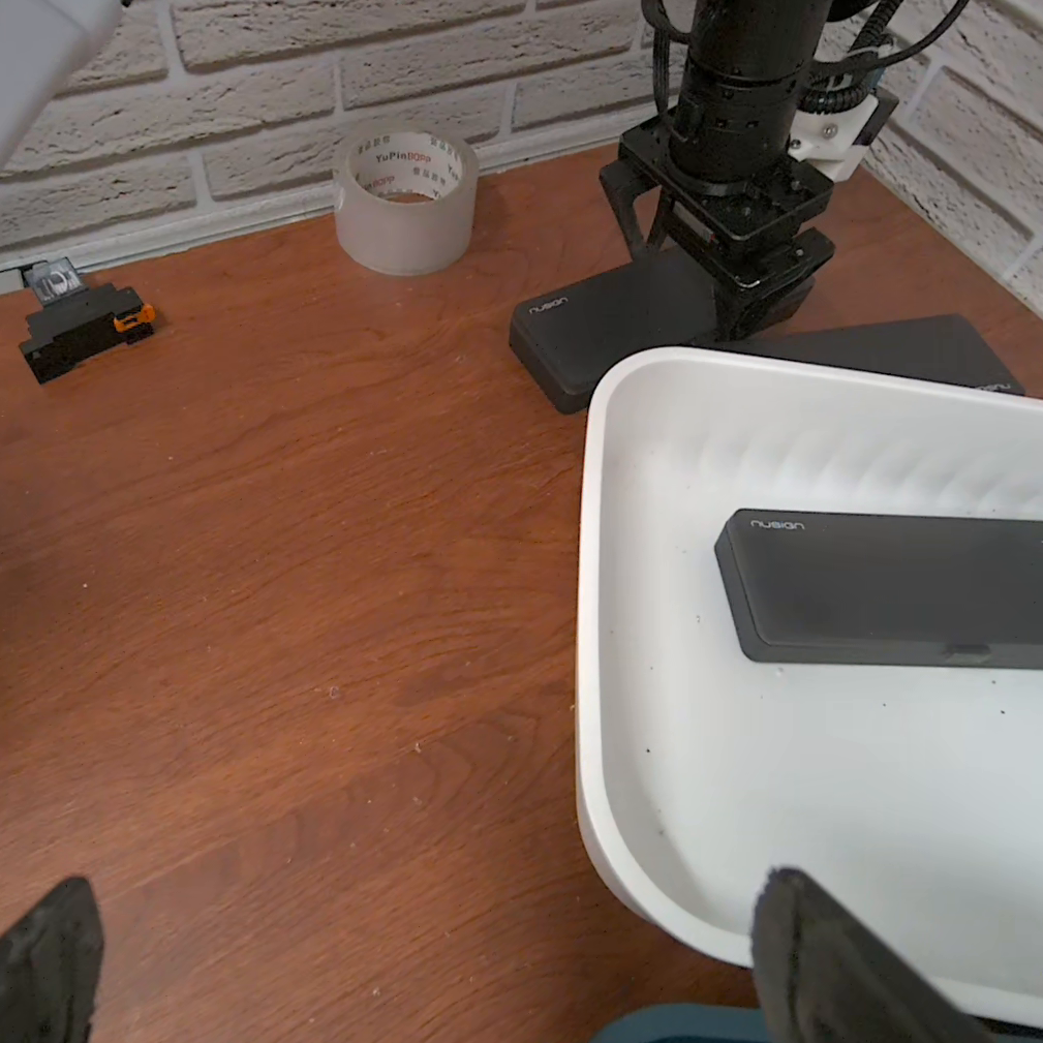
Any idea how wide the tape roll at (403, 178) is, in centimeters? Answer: 9.0 centimeters
